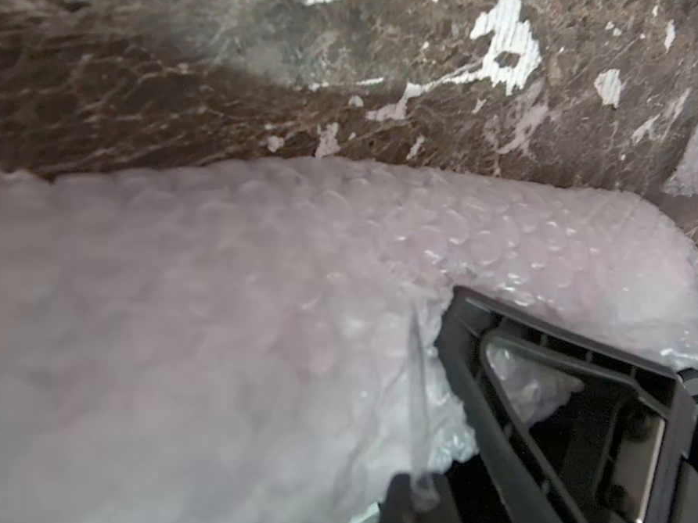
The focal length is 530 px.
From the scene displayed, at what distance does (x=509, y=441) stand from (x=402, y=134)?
0.288 ft

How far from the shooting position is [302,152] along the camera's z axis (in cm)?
14.8

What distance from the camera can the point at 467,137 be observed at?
177 millimetres

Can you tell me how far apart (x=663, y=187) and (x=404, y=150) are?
18.8cm

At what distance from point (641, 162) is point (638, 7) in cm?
9.0

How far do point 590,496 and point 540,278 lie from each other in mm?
54

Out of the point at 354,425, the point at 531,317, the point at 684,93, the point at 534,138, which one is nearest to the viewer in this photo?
the point at 354,425

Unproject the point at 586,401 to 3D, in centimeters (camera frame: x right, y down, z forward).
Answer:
(7.1, 3.8, 15.2)

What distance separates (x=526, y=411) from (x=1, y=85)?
14.1 cm

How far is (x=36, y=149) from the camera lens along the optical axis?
11.6 centimetres

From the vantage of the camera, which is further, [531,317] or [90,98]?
[531,317]

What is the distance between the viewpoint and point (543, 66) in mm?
177

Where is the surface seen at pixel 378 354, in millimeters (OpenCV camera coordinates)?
(7, 19, 117)

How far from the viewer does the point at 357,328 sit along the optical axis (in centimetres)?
11.7

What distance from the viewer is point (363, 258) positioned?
0.13 meters

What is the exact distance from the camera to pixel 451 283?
0.14 meters

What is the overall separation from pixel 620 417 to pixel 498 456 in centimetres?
4.3

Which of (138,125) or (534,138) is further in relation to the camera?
(534,138)

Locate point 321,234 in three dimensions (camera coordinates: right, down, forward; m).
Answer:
(-0.006, -0.006, 0.126)

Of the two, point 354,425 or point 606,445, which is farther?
point 606,445

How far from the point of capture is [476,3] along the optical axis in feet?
0.48

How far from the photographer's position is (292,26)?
12.6 cm

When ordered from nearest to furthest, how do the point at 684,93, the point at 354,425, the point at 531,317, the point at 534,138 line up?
the point at 354,425 → the point at 531,317 → the point at 534,138 → the point at 684,93
